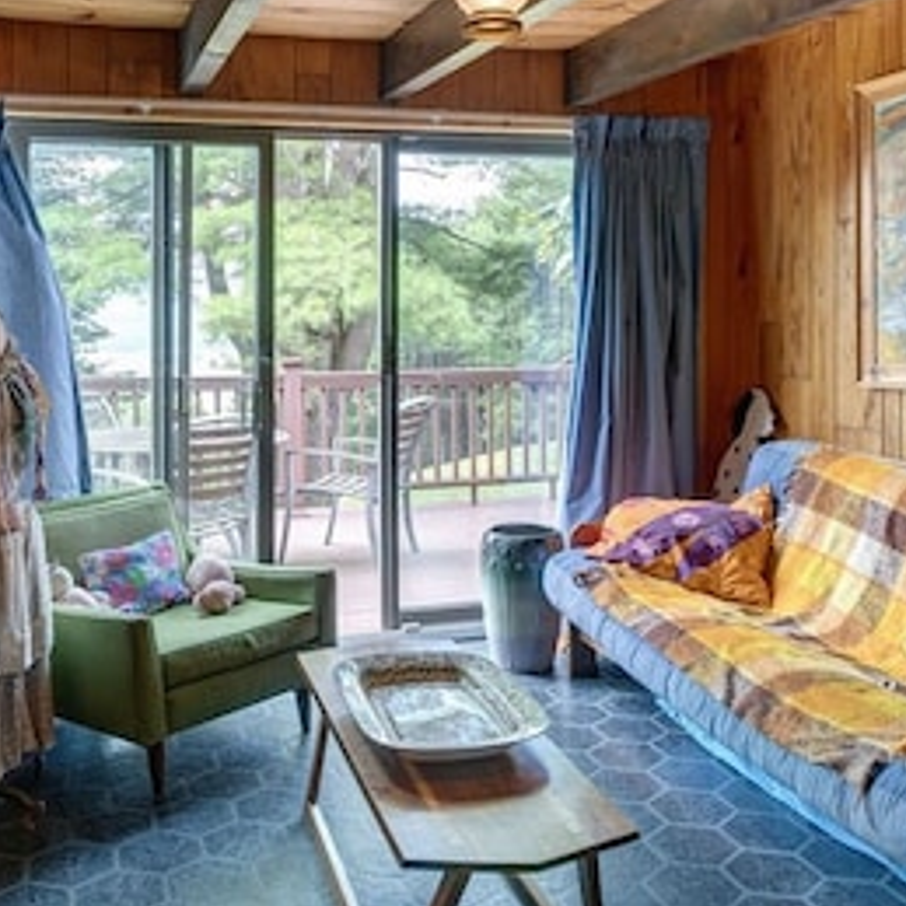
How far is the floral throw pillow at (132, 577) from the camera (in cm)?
418.0
